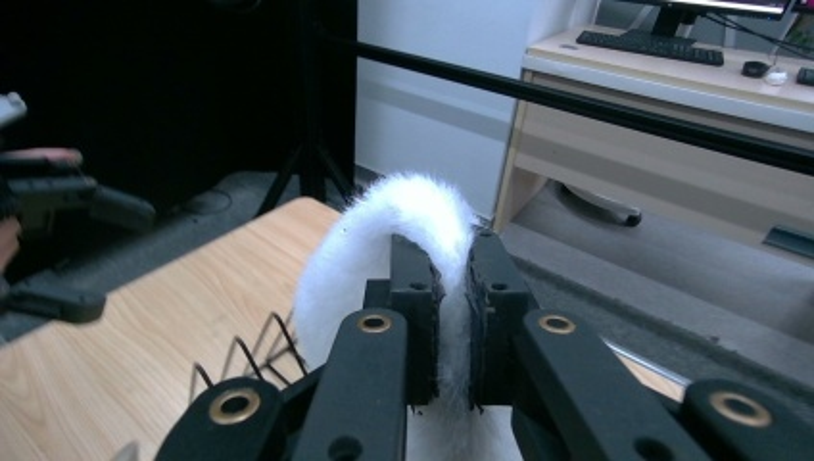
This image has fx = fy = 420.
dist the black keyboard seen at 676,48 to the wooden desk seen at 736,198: 49.8 cm
